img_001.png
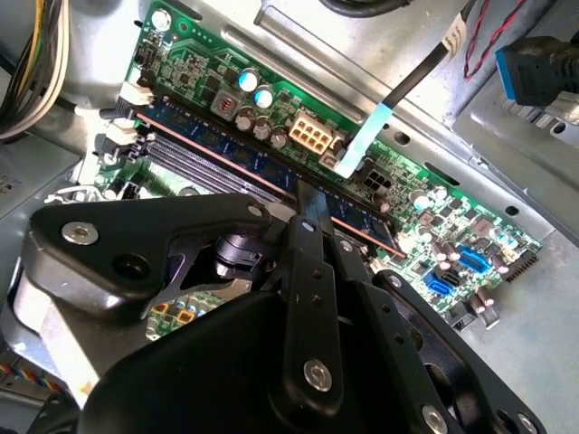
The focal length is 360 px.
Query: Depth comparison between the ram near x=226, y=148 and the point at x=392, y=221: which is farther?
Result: point at x=392, y=221
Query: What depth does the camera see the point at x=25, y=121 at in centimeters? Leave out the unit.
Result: 16.6
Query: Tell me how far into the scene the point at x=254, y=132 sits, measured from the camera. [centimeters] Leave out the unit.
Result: 16.3
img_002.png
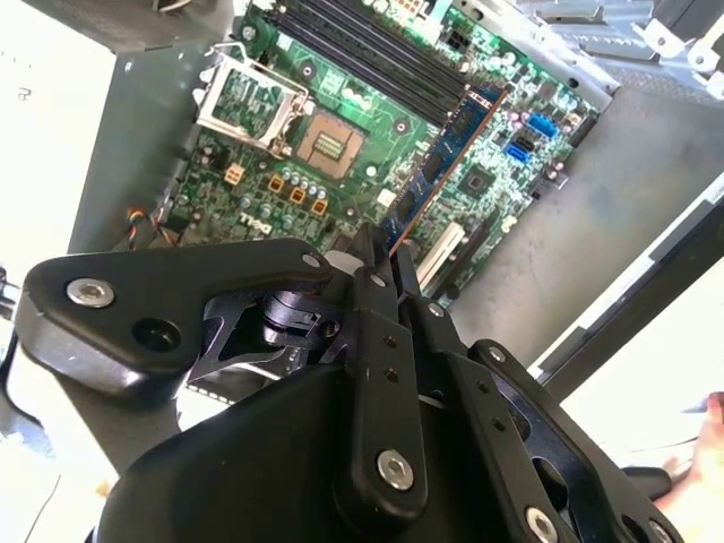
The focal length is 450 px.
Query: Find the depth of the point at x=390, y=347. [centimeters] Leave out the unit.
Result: 9.0
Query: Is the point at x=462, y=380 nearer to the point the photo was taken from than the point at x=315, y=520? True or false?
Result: False.
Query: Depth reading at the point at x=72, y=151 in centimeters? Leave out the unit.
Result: 18.9
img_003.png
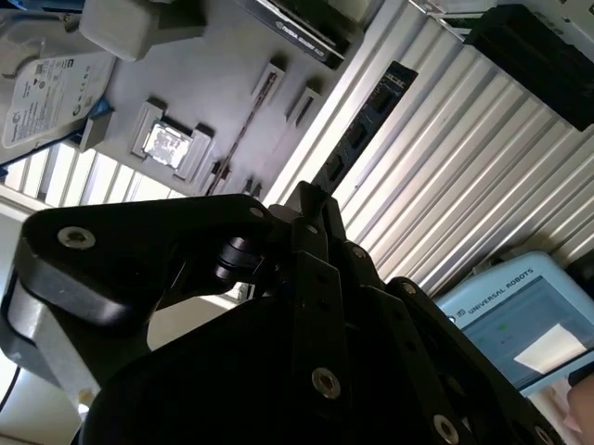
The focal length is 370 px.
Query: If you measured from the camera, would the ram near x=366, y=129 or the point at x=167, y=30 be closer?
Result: ram near x=366, y=129
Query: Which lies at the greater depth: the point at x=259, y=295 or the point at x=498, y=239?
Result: point at x=498, y=239
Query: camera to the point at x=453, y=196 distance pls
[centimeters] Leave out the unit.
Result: 37.7
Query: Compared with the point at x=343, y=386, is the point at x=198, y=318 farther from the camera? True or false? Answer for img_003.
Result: True.
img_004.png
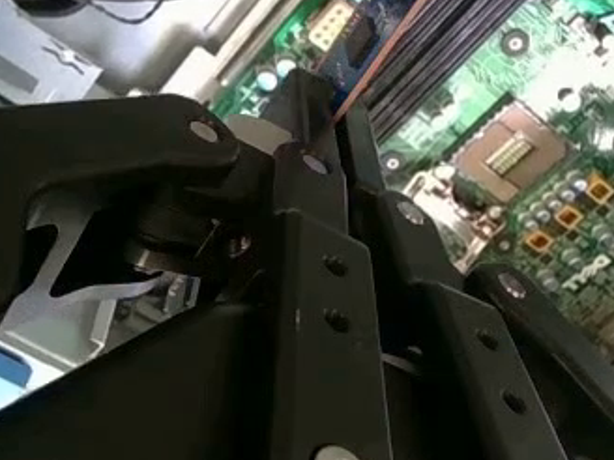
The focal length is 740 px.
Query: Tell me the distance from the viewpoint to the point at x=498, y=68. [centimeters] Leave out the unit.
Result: 31.1
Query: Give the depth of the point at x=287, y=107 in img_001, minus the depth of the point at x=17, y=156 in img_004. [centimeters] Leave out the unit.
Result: 8.6
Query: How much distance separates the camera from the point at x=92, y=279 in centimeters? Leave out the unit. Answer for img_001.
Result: 6.5
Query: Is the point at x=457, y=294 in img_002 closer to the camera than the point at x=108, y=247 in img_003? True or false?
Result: False.
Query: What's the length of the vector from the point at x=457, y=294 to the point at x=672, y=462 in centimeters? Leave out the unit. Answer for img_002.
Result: 67.5
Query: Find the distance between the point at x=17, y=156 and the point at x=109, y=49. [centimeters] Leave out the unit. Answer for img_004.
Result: 24.8
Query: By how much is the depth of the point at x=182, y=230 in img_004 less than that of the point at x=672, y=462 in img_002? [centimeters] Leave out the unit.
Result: 66.4
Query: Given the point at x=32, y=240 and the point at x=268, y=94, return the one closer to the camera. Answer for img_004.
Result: point at x=32, y=240
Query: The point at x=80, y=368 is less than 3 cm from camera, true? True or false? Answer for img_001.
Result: False.
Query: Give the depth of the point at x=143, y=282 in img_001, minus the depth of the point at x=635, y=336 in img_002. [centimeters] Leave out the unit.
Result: -14.9
